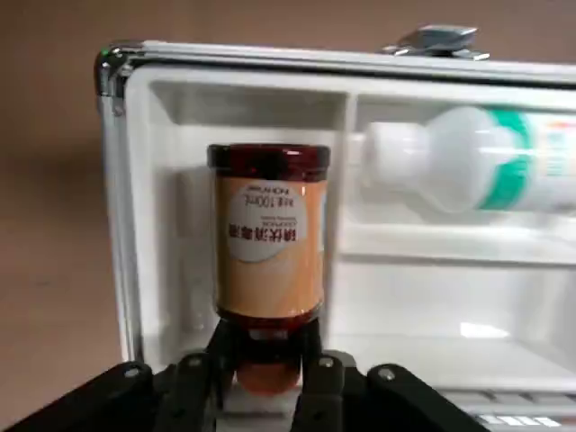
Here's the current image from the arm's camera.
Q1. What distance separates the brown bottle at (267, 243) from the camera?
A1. 11.4 centimeters

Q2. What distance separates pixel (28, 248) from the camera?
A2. 26.6 centimeters

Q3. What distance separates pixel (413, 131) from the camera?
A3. 14.1 centimeters

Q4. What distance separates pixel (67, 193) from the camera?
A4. 25.5 centimeters

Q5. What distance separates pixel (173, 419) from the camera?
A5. 7.7 centimeters

